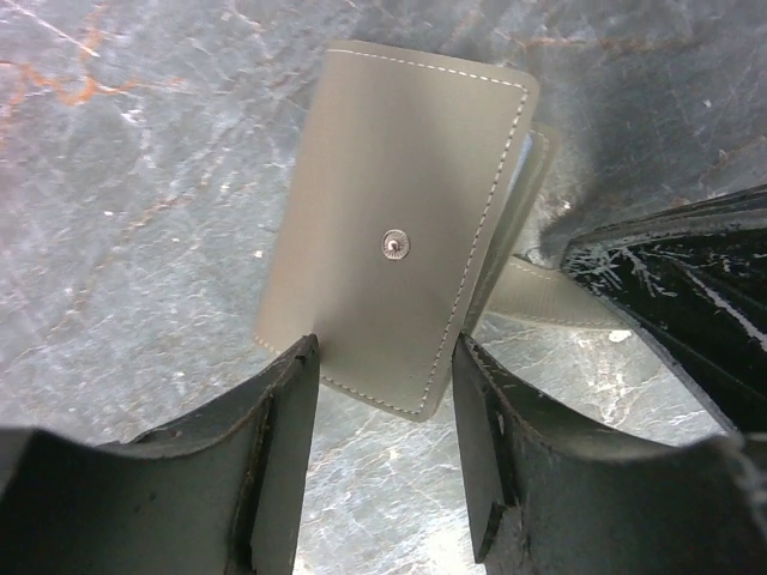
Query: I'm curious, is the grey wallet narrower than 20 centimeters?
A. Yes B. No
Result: A
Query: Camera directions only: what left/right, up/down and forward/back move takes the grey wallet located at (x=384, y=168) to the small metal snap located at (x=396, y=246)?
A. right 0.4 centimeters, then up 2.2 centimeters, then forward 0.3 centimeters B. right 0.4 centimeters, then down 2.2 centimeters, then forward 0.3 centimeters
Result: B
